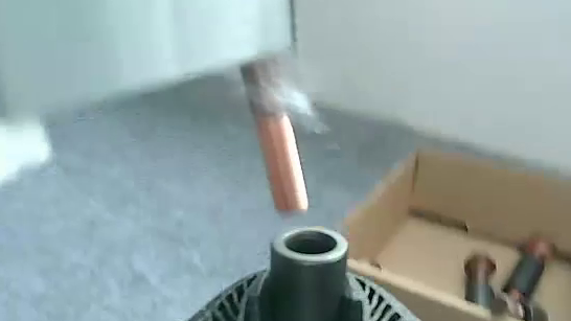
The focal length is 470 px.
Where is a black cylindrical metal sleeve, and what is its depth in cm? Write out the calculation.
Position in the image: (306, 280)
Endpoints: (270, 305), (338, 307)
Apparent span = √((338 - 270)² + (307 - 305)²) = 68 px
Physical span ≈ 1.6 cm
Depth = focal length · physical span / apparent span = 470 · 1.6 / 68 = 11.1 cm
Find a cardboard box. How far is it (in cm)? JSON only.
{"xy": [441, 208], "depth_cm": 37.1}
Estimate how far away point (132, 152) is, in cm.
50.5
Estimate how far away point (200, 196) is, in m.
0.423
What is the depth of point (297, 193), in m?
0.139
